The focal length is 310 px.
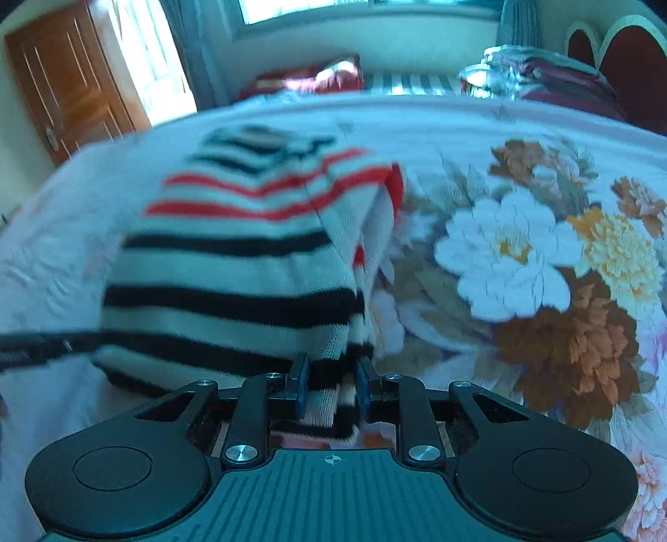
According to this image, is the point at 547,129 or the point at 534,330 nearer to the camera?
the point at 534,330

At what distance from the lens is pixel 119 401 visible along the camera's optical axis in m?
0.191

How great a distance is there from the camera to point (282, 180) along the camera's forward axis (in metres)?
0.251

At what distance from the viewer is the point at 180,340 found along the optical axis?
0.155 meters

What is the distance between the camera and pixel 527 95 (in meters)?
0.644

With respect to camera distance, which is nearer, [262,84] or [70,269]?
[70,269]

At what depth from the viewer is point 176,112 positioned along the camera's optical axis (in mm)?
2681

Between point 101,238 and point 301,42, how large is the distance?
178.9cm

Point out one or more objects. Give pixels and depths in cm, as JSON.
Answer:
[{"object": "sweater", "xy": [234, 267], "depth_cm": 18.2}]

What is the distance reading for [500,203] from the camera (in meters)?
0.257

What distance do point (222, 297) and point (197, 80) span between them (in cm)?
211.0

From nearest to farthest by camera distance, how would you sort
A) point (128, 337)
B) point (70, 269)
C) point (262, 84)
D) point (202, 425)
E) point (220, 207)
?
point (202, 425) → point (128, 337) → point (220, 207) → point (70, 269) → point (262, 84)

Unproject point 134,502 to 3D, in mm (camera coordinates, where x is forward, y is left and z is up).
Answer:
(36, 35, -37)

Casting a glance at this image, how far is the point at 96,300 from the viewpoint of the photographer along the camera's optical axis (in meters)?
0.267

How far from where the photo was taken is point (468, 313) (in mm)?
195

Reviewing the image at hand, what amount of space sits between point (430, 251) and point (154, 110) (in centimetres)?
402.0

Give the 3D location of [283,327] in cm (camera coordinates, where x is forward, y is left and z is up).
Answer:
(15.1, 2.5, -1.9)

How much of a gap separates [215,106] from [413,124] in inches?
73.13
